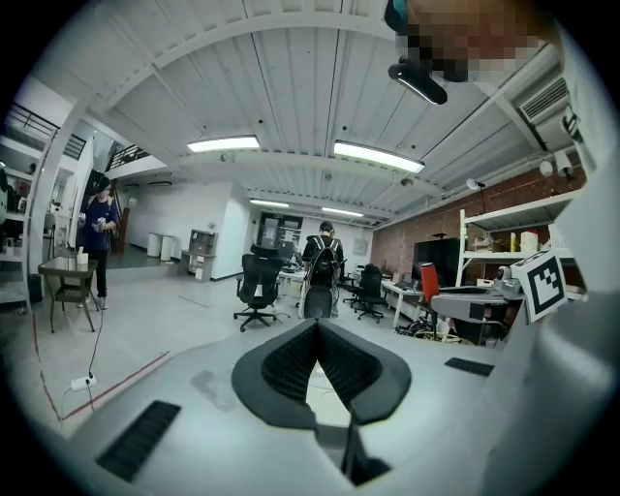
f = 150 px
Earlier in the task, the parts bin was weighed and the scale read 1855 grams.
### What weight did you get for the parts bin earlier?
The parts bin weighed 1855 grams.

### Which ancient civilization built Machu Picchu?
The Inca

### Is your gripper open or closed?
Partly open, with the fingertips together

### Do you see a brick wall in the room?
Yes, there is a brick wall on the right side of the room.

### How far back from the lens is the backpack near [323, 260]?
1.59 meters

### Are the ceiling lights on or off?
Switched on

